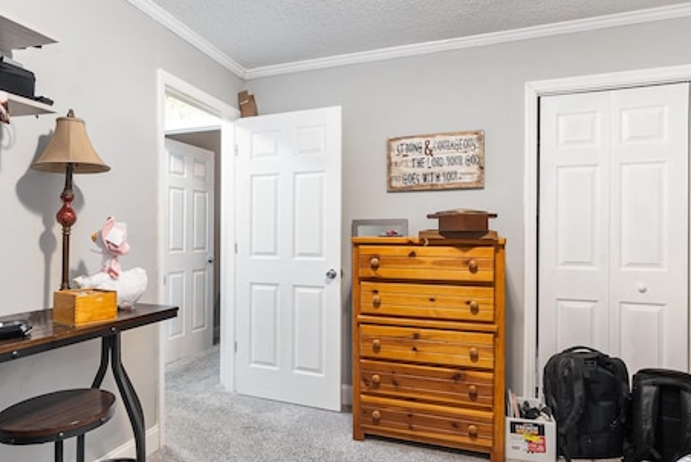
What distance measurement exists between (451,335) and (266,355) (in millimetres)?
1412

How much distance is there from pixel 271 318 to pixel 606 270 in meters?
2.15

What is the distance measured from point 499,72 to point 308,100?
1314 millimetres

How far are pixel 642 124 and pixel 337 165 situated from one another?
1.81 m

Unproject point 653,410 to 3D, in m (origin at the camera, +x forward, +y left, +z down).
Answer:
(2.60, -1.55, 0.91)

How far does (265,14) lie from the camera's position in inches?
112

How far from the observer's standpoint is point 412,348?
2.79 m

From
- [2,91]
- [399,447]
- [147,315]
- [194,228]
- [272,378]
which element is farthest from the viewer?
[194,228]

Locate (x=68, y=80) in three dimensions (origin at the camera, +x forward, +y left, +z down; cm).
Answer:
(215, 125, -67)

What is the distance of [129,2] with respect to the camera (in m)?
2.54

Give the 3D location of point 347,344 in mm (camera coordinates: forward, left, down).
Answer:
(3497, -11, 808)

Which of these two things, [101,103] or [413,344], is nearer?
[101,103]

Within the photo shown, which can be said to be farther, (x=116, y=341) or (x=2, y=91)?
(x=116, y=341)

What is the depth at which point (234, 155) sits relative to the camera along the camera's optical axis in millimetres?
3612

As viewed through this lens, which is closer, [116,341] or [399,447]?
[116,341]

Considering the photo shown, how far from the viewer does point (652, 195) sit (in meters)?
2.98

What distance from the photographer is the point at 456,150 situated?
3273 millimetres

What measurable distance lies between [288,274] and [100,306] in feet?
5.61

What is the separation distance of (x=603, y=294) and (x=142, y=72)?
116 inches

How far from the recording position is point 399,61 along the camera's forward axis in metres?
3.42

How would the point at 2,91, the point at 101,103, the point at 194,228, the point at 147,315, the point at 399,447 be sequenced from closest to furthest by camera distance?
the point at 2,91, the point at 147,315, the point at 101,103, the point at 399,447, the point at 194,228

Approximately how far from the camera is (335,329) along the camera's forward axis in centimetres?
333

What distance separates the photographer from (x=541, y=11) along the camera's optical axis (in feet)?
9.54
